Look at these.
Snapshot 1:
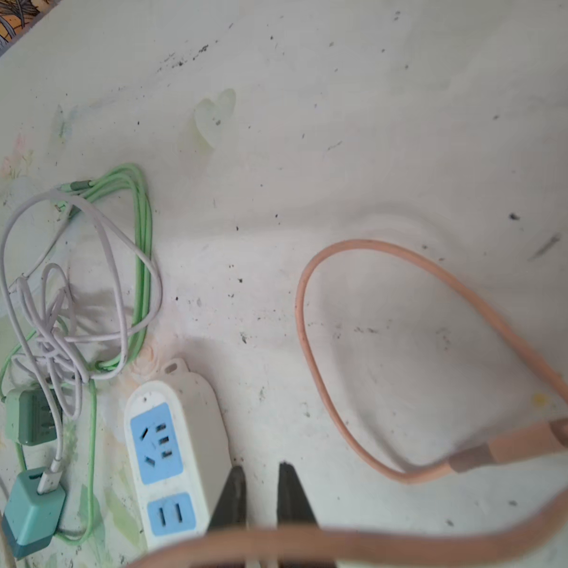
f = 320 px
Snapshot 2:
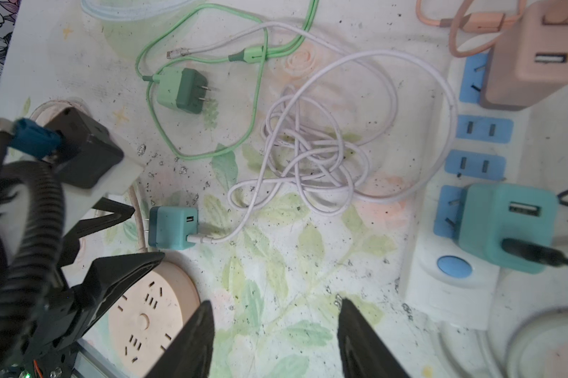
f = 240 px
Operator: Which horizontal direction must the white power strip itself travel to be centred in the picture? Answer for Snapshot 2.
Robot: left
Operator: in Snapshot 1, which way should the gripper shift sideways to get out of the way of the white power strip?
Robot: right
